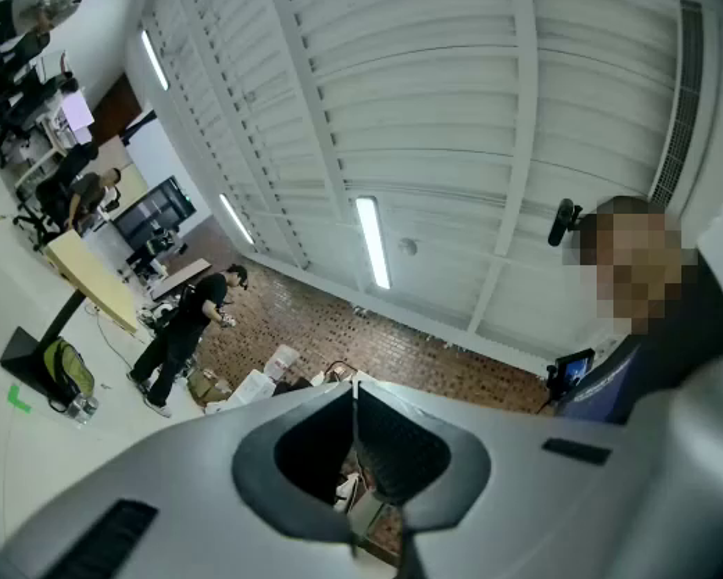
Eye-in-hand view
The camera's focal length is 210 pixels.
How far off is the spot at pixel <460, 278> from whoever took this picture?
Close to 2.105 meters.
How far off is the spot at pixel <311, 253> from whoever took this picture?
Close to 3.500 meters.
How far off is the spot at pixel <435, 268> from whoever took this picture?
Close to 2.210 meters.
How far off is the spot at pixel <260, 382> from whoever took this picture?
Close to 2.207 meters.
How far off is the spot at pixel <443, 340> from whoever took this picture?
Close to 2.395 meters.
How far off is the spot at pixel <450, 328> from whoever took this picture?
Close to 2.477 meters.
